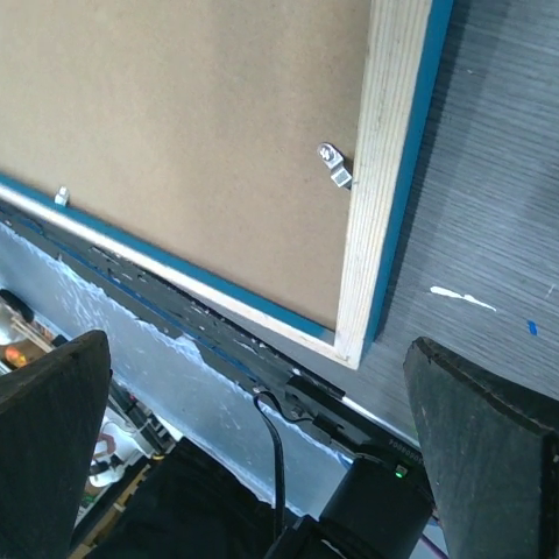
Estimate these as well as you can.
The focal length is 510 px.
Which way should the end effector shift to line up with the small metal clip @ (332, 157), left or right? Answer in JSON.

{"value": "right"}

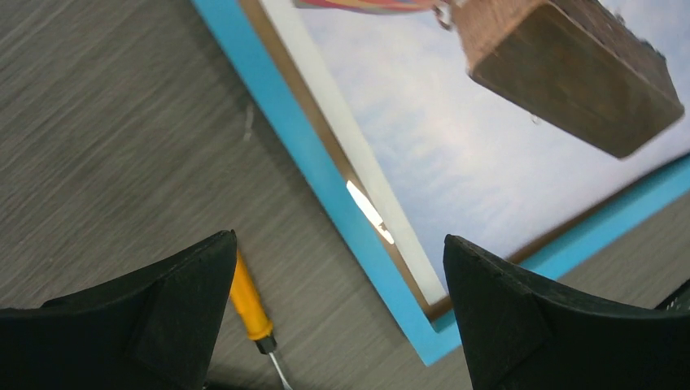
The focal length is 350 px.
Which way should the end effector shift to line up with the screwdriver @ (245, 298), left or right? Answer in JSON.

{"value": "left"}

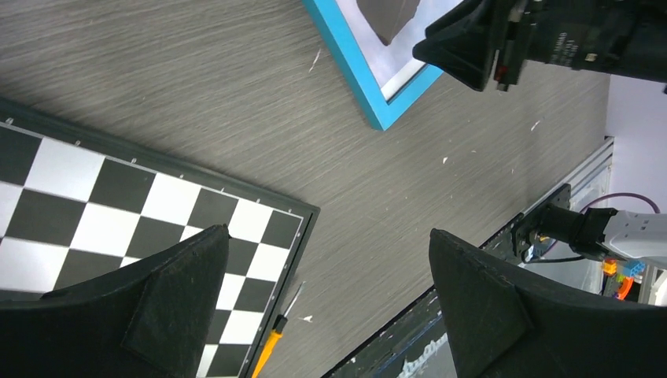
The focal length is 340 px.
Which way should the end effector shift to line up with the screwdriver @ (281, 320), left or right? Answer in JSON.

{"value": "left"}

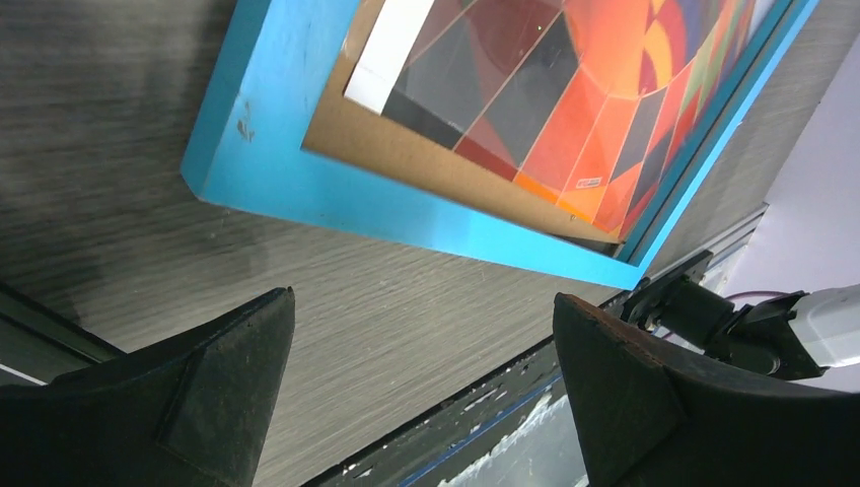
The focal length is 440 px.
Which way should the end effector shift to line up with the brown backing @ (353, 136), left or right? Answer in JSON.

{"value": "left"}

